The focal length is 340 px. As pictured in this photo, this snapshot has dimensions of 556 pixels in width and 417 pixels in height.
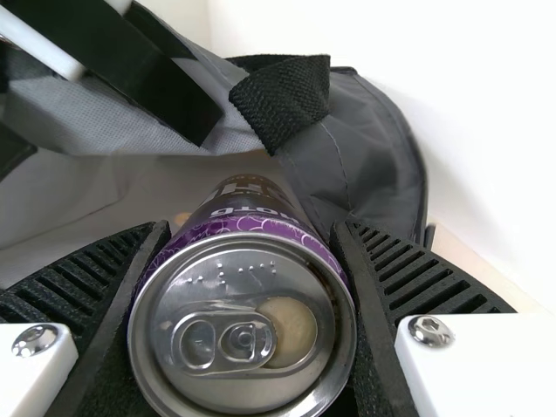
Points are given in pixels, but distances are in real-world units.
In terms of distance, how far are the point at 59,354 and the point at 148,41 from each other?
11.3 cm

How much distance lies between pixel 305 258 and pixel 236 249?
1.7 cm

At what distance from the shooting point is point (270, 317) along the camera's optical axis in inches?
3.23

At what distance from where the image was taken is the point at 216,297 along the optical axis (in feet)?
0.268

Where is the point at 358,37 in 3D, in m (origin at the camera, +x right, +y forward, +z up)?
(0.101, 0.427, 0.214)

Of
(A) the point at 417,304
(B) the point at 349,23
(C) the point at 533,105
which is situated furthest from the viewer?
(B) the point at 349,23

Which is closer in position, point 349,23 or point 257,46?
point 349,23

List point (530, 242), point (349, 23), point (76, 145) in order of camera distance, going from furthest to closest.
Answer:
1. point (349, 23)
2. point (530, 242)
3. point (76, 145)

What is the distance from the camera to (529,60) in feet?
0.939

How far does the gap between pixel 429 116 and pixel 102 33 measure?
35.8 centimetres

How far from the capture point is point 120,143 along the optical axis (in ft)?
0.552

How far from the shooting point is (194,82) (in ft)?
0.494

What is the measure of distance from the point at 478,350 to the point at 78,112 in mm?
173

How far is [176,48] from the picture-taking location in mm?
157

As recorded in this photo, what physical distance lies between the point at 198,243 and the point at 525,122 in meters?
0.343

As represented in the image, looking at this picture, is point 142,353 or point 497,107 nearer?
point 142,353

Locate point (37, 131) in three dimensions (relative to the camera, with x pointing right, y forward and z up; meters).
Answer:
(-0.110, 0.154, 0.035)

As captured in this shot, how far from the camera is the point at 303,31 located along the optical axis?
50.5cm

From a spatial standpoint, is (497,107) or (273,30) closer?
(497,107)

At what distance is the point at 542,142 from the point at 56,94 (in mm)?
367

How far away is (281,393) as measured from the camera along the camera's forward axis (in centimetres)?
8.3

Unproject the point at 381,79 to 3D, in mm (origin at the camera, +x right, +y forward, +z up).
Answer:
(128, 422, 159)

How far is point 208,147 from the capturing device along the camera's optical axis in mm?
187
